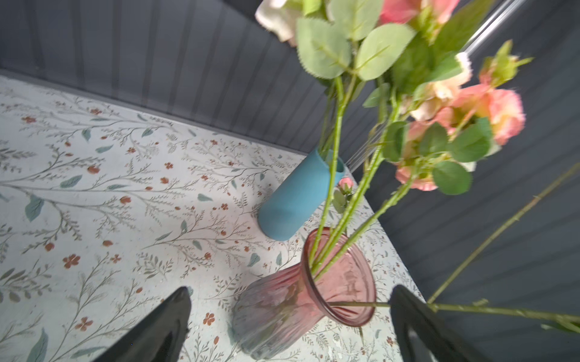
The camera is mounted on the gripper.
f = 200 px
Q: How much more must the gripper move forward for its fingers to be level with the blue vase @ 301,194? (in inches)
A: 10.7
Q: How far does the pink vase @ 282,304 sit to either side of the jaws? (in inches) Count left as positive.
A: 0.3
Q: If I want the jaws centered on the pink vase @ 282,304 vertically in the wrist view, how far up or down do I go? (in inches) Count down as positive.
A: 6.1
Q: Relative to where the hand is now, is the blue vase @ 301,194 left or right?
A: right
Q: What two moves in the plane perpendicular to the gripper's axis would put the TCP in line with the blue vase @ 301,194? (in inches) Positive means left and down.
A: [-0.8, 4.2]
